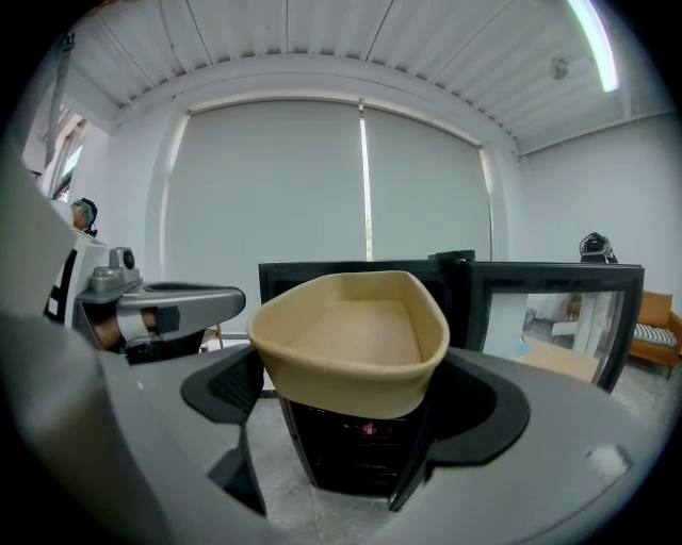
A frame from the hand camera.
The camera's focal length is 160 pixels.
<question>Can you tell me whether the spot at (274,203) or the spot at (470,235) is closer to the camera?</question>
<answer>The spot at (274,203) is nearer the lens.</answer>
<question>Depth reading at the spot at (451,179)?</question>
<answer>I'd estimate 140.1cm.</answer>
<question>I want the one farther from the camera, the spot at (417,181) or the spot at (362,278).</question>
<answer>The spot at (417,181), I'd say.</answer>
<question>Could you estimate how far the spot at (217,186) is from the camera?</question>
<answer>Around 100.2cm.</answer>
